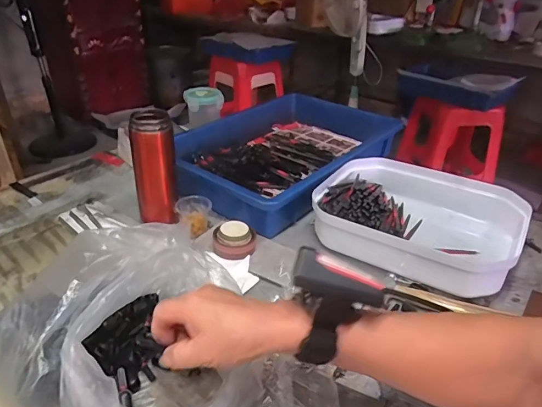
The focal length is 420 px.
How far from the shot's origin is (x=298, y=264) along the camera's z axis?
0.315m

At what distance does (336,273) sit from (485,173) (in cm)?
188.8

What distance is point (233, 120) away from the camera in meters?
0.887

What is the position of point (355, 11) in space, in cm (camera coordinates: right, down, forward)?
(41.2, -93.2, 202.9)

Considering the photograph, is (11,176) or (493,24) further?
(493,24)

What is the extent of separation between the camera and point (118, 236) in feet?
1.496

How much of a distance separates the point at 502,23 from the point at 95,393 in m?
2.815

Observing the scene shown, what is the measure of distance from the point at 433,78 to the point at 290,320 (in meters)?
1.733

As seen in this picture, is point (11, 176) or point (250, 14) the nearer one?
point (11, 176)

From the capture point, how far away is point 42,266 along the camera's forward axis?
1.840ft

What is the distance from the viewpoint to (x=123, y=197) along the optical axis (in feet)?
2.368

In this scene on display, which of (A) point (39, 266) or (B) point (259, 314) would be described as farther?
(A) point (39, 266)

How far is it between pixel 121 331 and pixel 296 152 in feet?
1.609

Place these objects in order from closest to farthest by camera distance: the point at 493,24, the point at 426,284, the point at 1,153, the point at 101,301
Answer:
the point at 101,301 < the point at 426,284 < the point at 1,153 < the point at 493,24

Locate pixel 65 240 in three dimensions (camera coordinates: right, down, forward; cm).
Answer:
(-29.9, 5.4, 60.8)

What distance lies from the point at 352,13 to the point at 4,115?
5.879 ft

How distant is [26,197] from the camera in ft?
2.299

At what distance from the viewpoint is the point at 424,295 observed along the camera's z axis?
50.3cm

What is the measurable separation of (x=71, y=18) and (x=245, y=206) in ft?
7.375

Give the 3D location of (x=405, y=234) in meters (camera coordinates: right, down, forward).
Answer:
(0.207, 0.047, 0.643)

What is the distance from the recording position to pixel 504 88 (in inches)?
66.27

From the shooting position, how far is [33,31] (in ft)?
7.403

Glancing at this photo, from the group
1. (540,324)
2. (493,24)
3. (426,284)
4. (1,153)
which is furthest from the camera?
(493,24)
